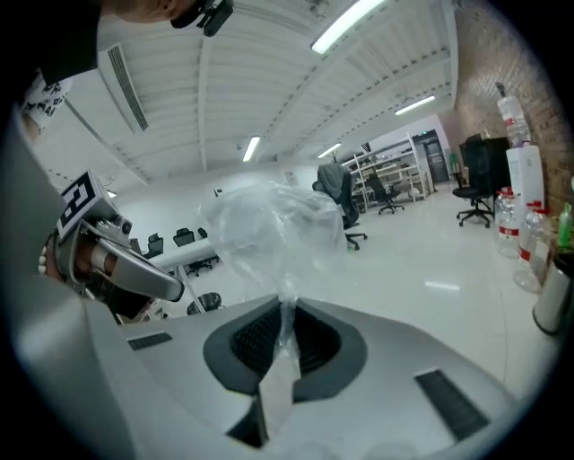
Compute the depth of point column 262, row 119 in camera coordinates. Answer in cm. about 246.0 centimetres
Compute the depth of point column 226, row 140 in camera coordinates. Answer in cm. about 281.6 centimetres
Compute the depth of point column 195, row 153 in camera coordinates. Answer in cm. about 275.4 centimetres
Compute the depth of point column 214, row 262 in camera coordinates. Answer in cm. about 317.5 centimetres
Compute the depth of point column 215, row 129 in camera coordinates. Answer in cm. about 229.1 centimetres
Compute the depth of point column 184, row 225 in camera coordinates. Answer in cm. about 325.0 centimetres
